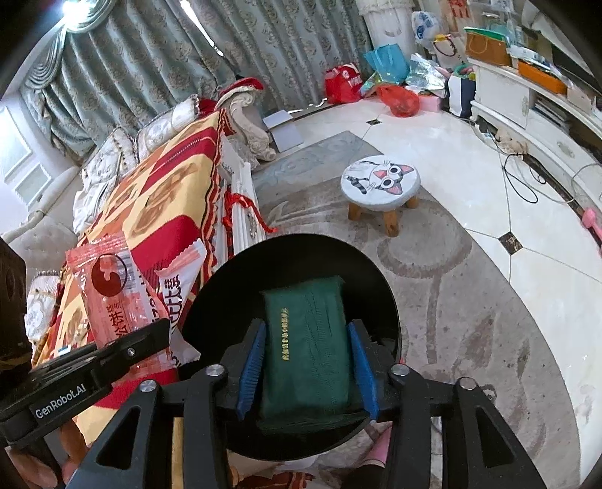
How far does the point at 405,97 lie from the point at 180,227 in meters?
1.60

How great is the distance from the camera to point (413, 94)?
1.09m

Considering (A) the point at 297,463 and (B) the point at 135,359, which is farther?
(A) the point at 297,463

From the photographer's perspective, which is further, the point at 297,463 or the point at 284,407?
the point at 297,463

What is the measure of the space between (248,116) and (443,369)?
4.852 ft

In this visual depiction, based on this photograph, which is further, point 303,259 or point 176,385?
point 303,259

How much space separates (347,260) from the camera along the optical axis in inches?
7.99

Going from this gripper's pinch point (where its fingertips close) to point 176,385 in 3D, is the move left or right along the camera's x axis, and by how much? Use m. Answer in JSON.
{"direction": "left", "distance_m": 0.050}

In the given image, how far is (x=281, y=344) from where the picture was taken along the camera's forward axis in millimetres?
109

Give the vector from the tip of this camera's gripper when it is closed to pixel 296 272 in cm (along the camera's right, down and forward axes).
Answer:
(-0.8, -3.2, 11.7)

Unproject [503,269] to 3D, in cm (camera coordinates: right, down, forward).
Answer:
(64.5, 0.4, 54.1)

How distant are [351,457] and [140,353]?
0.58m

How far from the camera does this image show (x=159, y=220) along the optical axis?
0.34m

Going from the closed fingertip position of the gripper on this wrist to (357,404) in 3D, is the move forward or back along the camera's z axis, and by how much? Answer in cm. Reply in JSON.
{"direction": "back", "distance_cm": 4.0}

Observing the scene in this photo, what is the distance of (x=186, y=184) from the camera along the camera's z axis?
0.38 m

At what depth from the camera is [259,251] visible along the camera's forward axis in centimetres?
23.6

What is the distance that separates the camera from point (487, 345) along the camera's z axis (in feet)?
1.51

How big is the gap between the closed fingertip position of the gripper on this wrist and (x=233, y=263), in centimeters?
13.7

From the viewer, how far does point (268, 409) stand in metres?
0.09

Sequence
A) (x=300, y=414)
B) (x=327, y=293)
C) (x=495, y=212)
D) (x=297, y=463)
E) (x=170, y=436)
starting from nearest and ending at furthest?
(x=170, y=436) → (x=300, y=414) → (x=327, y=293) → (x=297, y=463) → (x=495, y=212)

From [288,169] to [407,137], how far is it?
70.4 centimetres

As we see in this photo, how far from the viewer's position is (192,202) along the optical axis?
352mm

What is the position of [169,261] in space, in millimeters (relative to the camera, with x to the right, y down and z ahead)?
(-168, -8, 259)

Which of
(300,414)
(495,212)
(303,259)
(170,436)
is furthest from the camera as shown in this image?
(495,212)

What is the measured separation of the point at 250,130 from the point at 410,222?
101.3 cm

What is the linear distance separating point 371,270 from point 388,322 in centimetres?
4.4

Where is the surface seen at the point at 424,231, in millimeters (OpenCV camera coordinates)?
(420, -125, 718)
